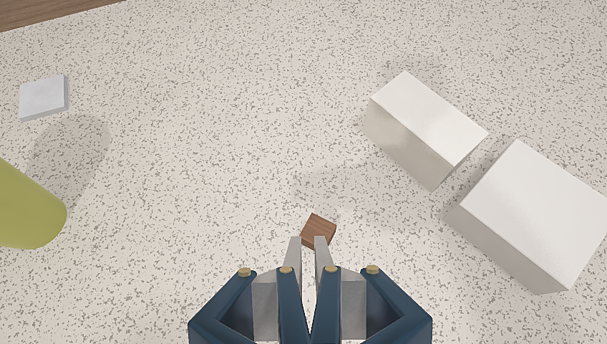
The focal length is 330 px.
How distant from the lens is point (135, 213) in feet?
1.01

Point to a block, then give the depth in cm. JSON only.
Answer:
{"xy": [317, 228], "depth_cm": 27.2}

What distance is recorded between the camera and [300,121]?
1.129 ft

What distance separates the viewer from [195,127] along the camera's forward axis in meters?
0.35

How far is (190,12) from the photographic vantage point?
0.42 m

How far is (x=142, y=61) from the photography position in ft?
1.27

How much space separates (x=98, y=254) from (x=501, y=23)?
490 mm

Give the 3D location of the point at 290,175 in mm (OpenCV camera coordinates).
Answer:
(-12, 3, 319)

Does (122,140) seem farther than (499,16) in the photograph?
No

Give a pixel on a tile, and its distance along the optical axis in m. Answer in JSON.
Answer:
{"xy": [43, 97], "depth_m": 0.361}

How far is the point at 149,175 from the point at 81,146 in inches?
3.32

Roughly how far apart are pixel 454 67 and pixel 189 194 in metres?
0.31

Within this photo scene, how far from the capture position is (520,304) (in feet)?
0.87

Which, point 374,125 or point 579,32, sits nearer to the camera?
point 374,125

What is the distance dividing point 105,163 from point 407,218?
0.968ft

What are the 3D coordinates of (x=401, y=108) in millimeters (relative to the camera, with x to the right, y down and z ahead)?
(82, -53, 278)

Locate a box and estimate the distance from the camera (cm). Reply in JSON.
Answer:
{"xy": [421, 130], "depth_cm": 26.9}

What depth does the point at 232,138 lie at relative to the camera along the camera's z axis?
338 mm

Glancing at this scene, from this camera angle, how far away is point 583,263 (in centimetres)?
23.6

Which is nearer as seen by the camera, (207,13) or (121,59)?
(121,59)
